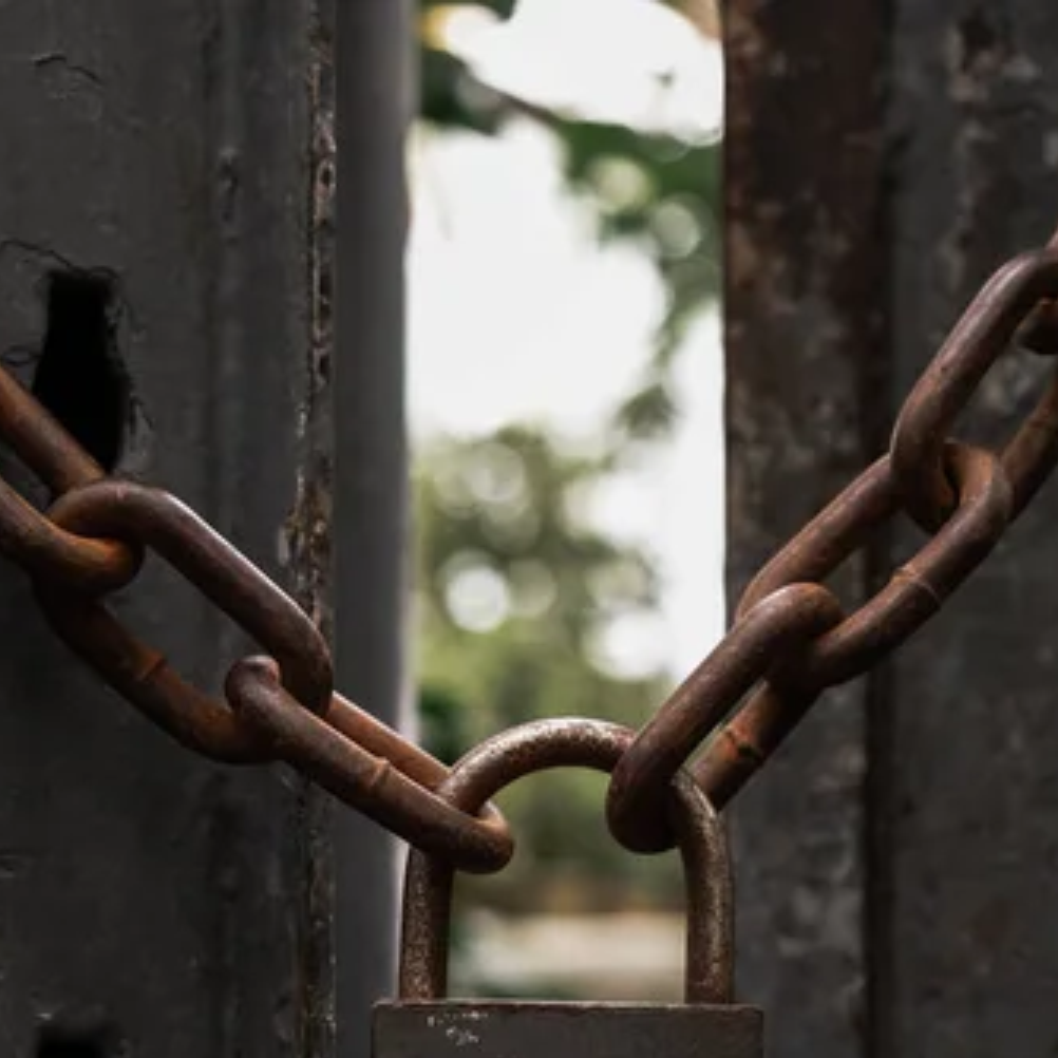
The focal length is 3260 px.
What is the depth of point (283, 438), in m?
0.56
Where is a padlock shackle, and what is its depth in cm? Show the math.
Location: (543, 758)
Opposite edges: (413, 853), (730, 866)
Span in pixels = √((730 - 413)² + (866 - 853)²) = 317 px
True span ≈ 5.3 cm
Distance from the camera = focal length · true span / span in pixels = 3260 · 5.3 / 317 = 54.5 cm
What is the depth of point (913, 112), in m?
0.65
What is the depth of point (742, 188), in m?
0.66
